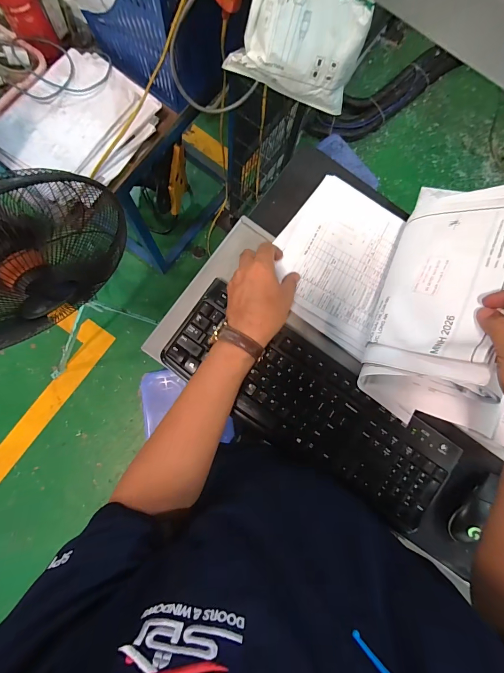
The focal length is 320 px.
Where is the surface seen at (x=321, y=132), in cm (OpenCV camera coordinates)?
(38.4, -112.4, 174.1)

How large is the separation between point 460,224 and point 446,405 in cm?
23.9

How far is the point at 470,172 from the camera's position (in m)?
1.86

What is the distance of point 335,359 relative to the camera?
1.574 ft

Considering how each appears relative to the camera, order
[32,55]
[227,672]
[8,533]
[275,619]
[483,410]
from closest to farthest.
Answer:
[227,672] → [275,619] → [483,410] → [32,55] → [8,533]

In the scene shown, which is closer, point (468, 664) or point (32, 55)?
point (468, 664)

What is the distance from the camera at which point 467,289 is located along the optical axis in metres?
0.37

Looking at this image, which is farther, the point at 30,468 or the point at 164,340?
the point at 30,468

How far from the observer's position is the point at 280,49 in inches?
20.11

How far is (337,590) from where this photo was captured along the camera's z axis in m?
0.22

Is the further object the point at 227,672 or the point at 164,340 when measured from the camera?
the point at 164,340

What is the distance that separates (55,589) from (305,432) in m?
0.31

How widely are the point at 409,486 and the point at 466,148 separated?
2.27m

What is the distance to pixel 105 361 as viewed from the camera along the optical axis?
147.5 centimetres

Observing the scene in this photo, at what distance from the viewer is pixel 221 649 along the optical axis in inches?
6.95

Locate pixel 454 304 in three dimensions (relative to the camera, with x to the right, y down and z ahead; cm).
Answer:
(23.7, -3.7, 37.0)

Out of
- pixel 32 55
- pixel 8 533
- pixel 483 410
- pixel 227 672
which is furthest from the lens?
pixel 8 533

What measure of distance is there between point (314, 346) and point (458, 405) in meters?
0.21

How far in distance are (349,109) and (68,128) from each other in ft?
5.20

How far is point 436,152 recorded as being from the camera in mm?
1877

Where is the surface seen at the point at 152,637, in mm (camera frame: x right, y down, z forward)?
(-57, 172, 181)

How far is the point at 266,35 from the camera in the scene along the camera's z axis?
0.50 m

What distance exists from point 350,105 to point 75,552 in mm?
2177
